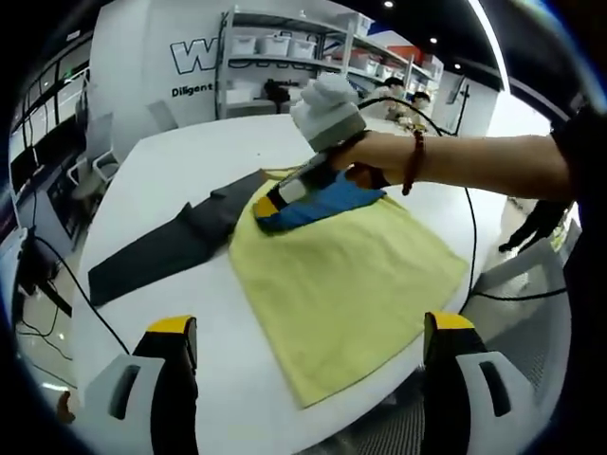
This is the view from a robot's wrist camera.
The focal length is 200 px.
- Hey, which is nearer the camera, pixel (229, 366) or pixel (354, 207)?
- pixel (229, 366)
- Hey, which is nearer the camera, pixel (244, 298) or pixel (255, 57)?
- pixel (244, 298)
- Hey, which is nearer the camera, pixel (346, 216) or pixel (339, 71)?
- pixel (346, 216)
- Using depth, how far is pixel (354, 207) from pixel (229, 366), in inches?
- 13.2 inches
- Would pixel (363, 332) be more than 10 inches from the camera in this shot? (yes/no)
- no
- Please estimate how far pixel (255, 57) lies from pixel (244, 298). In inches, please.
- 87.8 inches
